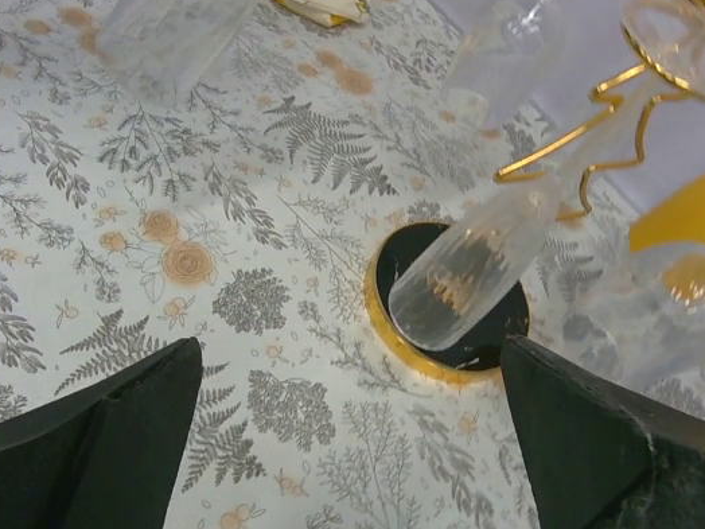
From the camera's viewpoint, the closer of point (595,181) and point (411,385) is point (411,385).
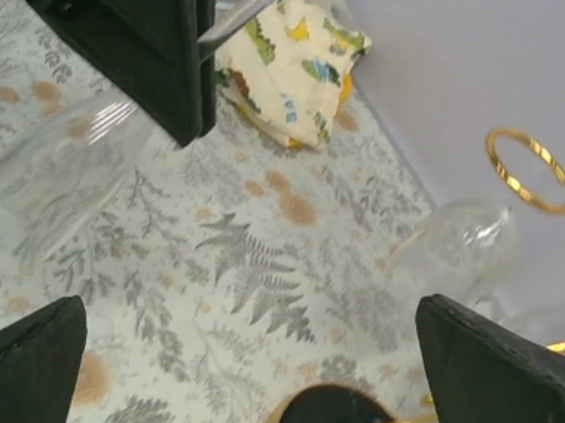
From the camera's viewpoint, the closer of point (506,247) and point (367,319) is point (506,247).
